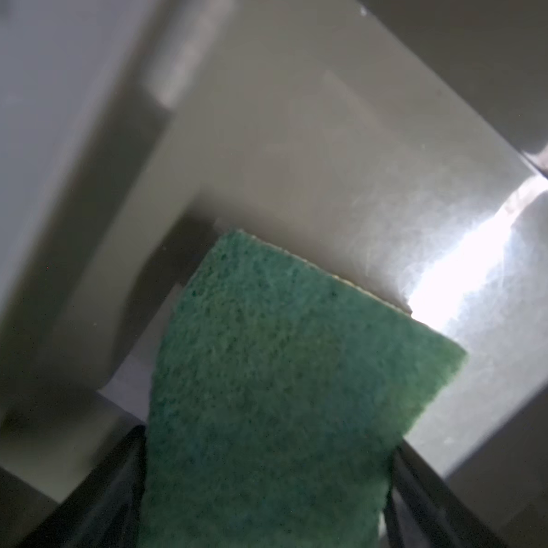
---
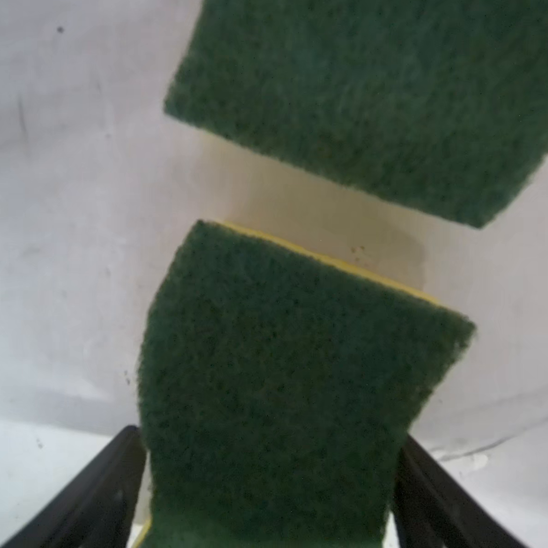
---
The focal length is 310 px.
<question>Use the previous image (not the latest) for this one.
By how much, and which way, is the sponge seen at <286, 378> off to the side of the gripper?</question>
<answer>5 mm to the right</answer>
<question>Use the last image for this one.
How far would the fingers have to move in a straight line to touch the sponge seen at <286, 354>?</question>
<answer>42 mm</answer>
